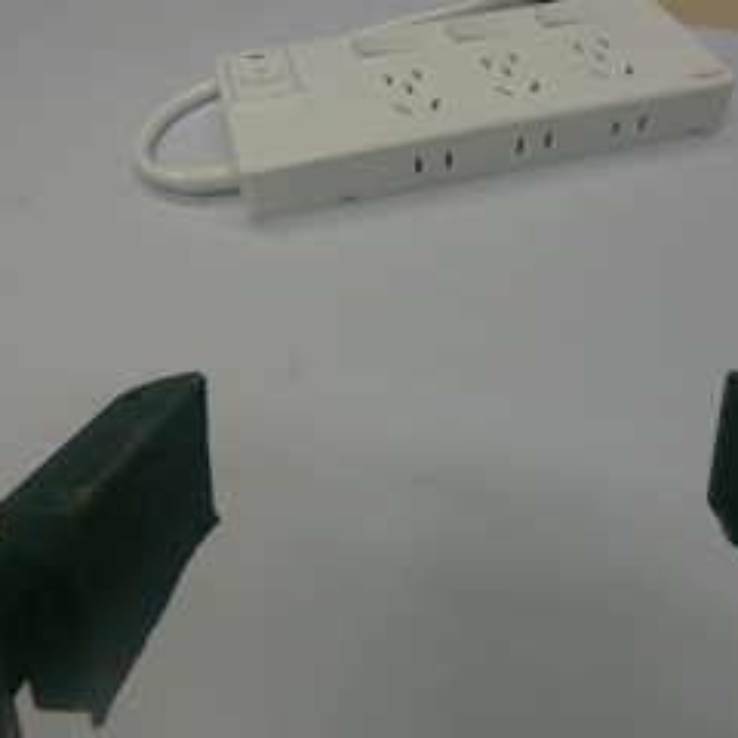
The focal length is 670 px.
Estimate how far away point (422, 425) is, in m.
0.21
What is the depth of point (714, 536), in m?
0.19
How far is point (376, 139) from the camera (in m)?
0.26
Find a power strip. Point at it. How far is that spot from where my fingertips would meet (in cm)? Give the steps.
Where the fingertips would meet: pixel (451, 407), depth ≈ 11.2 cm
Power strip: pixel (388, 112), depth ≈ 27.0 cm
Ahead = object depth − fingertip depth = 27.0 − 11.2 = 15.8 cm
Right of the fingertips ≈ -1.3 cm
Down from the fingertips ≈ -11.0 cm
Total distance = √(ahead² + right² + down²) = √(15.8² + (-1.3)² + (-11.0)²) = 19.3 cm
